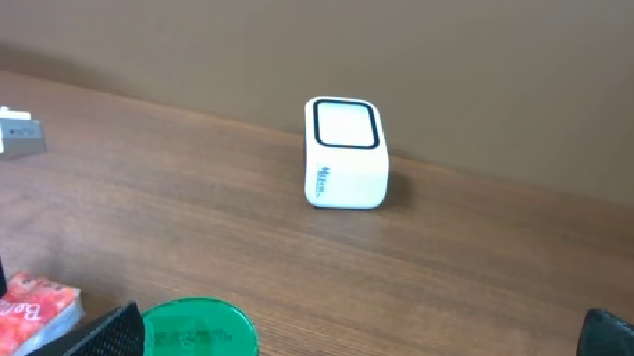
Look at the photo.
What's the as-the-crow-flies distance from the surface at (367,246) to the surface at (554,145)? (in centimeters)
Answer: 30.4
What is the depth value of the surface at (135,327)? (in centimeters)
Answer: 9.7
Compute the depth of the surface at (324,271) in camera coordinates. (in centimeters)
Answer: 39.9
Need depth of the surface at (412,289) from the camera. (in centimeters)
Answer: 38.6
Please report the distance between the lens and the surface at (478,123). (in centimeters)
Answer: 57.5
